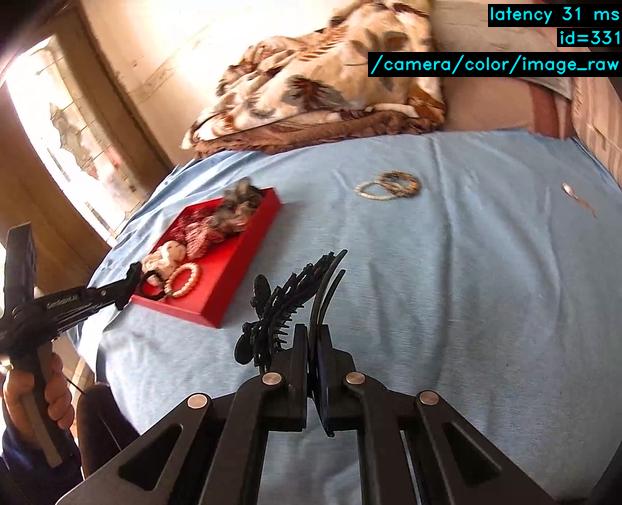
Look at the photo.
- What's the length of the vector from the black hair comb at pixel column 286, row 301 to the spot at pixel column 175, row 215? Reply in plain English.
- Taking depth into account, the black hair comb at pixel column 286, row 301 and the spot at pixel column 175, row 215 are 55.5 cm apart.
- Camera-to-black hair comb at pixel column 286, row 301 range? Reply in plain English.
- The black hair comb at pixel column 286, row 301 sits 12.9 cm from the camera.
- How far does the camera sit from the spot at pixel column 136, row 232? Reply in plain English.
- The spot at pixel column 136, row 232 lies at roughly 56.6 cm from the camera.
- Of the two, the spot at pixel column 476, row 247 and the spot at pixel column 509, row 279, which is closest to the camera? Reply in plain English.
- Weighing the spot at pixel column 476, row 247 against the spot at pixel column 509, row 279 for camera distance, the nearer is the spot at pixel column 509, row 279.
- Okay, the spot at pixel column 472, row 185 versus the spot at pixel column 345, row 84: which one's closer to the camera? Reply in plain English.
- Between the spot at pixel column 472, row 185 and the spot at pixel column 345, row 84, the one more in the foreground is the spot at pixel column 472, row 185.
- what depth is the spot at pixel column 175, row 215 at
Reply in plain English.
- In camera coordinates, the spot at pixel column 175, row 215 has a depth of 54.6 cm.
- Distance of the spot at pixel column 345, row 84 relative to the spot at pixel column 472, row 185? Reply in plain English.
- The distance separating the spot at pixel column 472, row 185 and the spot at pixel column 345, row 84 is roughly 33.2 cm.
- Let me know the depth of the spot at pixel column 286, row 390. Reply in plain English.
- From the viewpoint of this photo, the spot at pixel column 286, row 390 is 7.3 cm away.
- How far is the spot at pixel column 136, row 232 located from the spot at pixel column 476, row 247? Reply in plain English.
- The distance from the spot at pixel column 136, row 232 to the spot at pixel column 476, row 247 is 77.7 cm.
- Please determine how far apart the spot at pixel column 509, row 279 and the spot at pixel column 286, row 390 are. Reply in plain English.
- The vector from the spot at pixel column 509, row 279 to the spot at pixel column 286, row 390 has a length of 23.4 cm.
